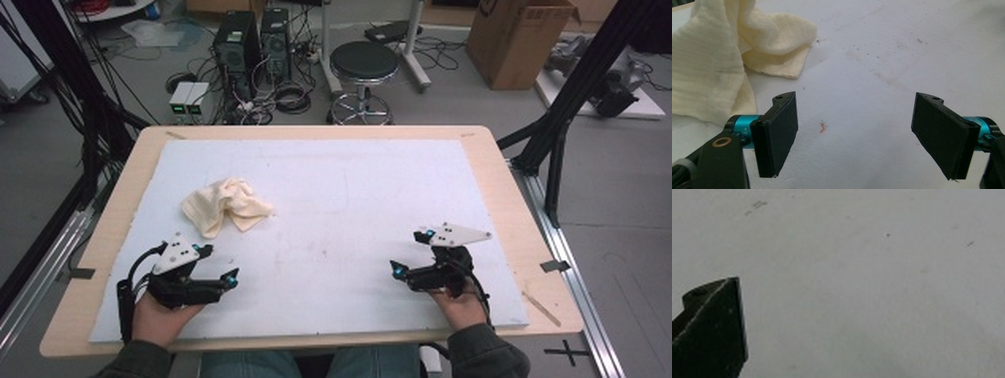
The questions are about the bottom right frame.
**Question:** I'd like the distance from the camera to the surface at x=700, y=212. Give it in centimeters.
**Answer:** roughly 23.3 centimeters

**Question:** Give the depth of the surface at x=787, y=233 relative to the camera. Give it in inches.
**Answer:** roughly 8.4 inches

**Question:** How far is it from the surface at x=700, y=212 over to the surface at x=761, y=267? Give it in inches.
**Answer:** roughly 2.6 inches

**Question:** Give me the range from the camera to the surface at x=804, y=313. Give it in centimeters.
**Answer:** roughly 17.7 centimeters

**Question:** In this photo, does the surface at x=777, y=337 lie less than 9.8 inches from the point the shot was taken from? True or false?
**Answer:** true

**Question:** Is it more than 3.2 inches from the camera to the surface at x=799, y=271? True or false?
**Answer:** true

